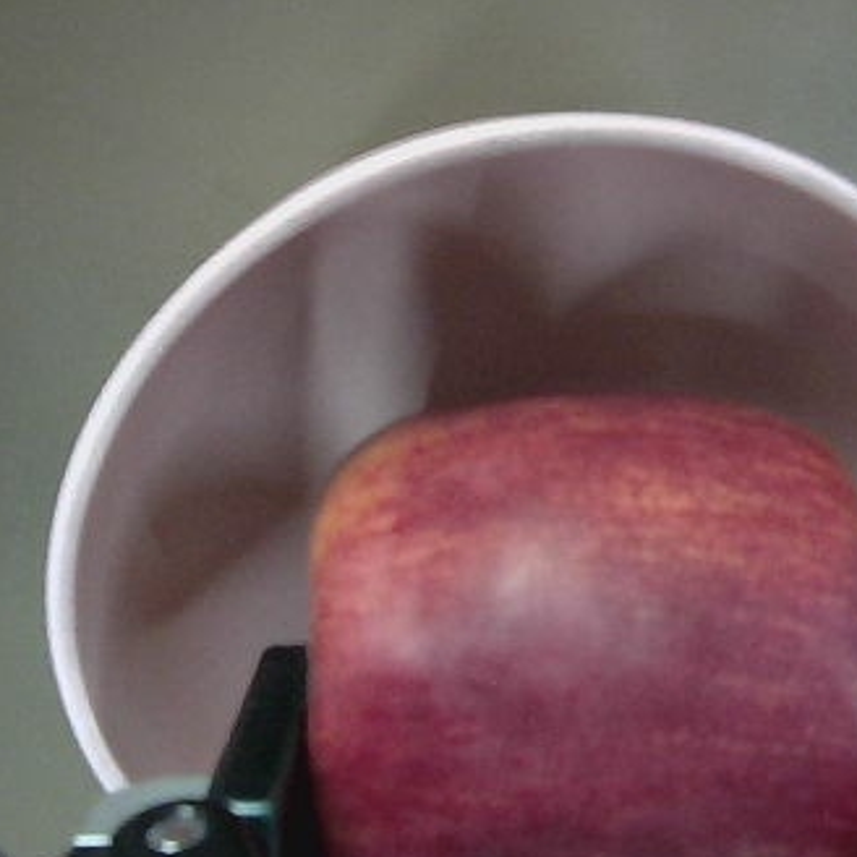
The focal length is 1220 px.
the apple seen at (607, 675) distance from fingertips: 36 millimetres
